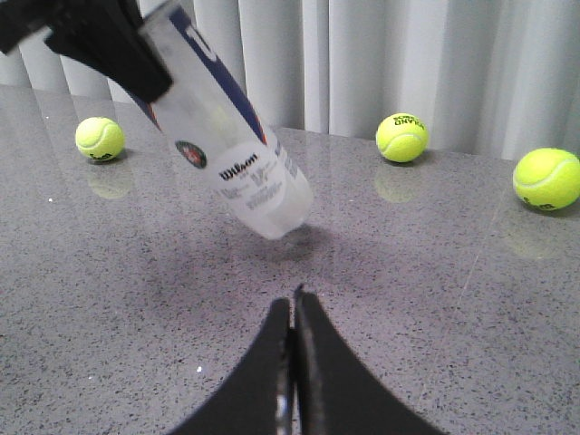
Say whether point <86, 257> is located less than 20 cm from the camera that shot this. no
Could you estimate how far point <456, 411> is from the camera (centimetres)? 29.2 cm
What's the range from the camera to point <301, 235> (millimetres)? 484 mm
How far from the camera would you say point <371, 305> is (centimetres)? 38.2 cm
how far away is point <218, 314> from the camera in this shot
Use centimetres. 38.4 cm
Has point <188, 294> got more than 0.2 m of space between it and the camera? yes
